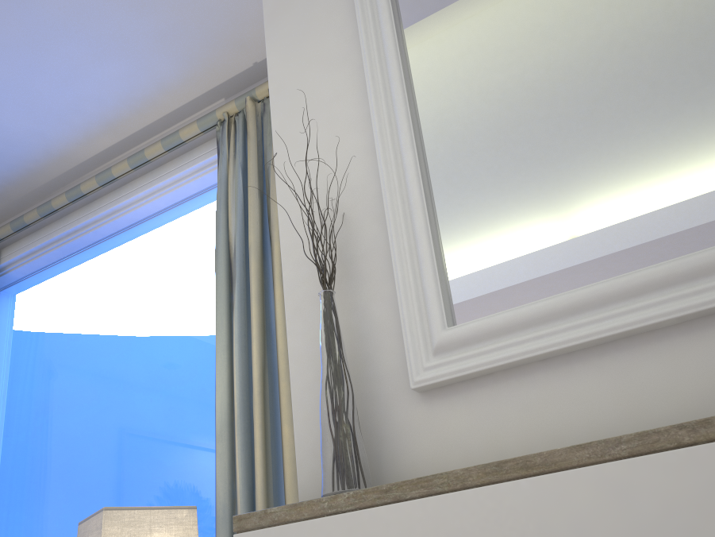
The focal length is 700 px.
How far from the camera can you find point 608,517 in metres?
0.82

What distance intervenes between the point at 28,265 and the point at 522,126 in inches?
82.0

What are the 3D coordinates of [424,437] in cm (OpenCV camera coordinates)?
(10, 26, 109)

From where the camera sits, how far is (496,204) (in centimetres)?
115

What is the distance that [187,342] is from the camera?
2093mm

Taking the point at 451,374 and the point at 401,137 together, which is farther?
the point at 401,137

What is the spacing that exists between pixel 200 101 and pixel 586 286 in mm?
1594

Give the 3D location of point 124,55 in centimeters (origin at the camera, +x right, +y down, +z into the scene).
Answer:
(-67, -61, 205)

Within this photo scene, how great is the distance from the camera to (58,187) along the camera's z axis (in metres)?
2.57

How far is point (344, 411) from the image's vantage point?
1.09m

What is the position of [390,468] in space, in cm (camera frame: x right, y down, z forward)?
(5, 32, 110)

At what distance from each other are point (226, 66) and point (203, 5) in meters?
0.23

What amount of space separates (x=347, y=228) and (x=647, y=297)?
55 centimetres

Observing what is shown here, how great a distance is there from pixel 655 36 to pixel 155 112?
161 cm

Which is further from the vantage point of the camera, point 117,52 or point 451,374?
point 117,52

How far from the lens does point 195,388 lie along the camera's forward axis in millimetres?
2015

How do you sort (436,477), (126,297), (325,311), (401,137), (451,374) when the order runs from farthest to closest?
(126,297) > (401,137) > (325,311) > (451,374) > (436,477)

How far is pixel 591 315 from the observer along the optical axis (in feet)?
3.27

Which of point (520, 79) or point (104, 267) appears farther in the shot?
point (104, 267)

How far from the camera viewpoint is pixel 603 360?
3.25 feet

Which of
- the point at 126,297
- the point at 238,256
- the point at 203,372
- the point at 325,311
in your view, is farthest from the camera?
the point at 126,297

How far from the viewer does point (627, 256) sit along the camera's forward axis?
1013mm

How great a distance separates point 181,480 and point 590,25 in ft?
4.97
